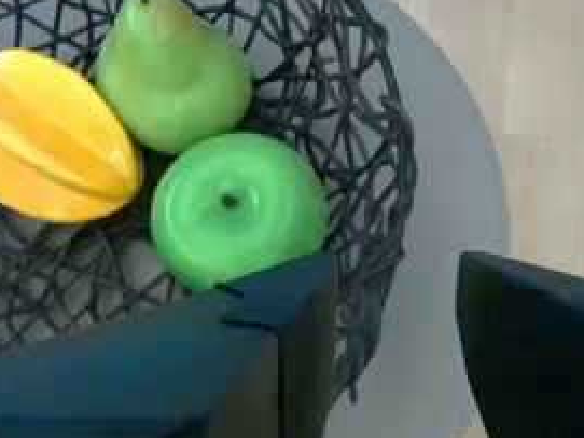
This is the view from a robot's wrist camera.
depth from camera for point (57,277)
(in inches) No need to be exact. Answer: 16 inches.
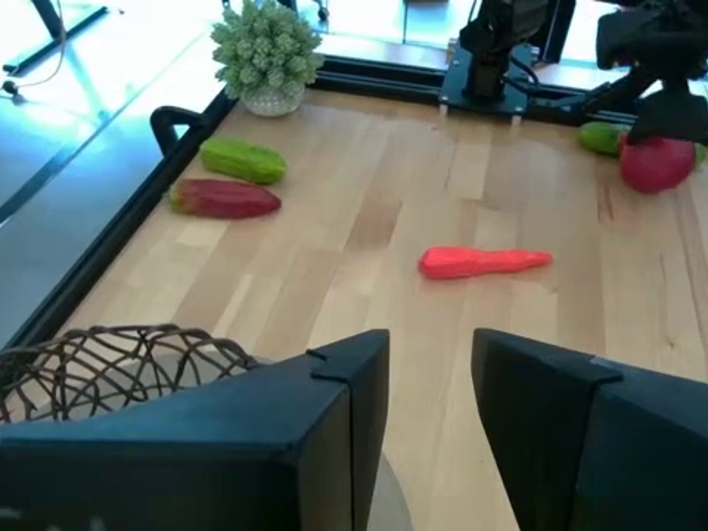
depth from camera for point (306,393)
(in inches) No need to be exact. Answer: 2 inches.
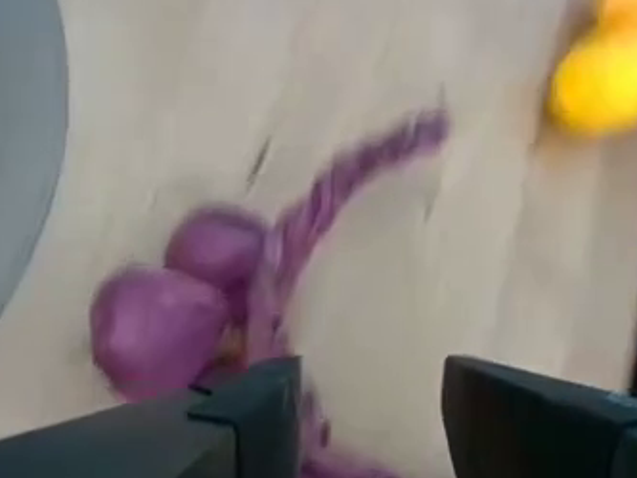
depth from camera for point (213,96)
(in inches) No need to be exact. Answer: 11 inches.
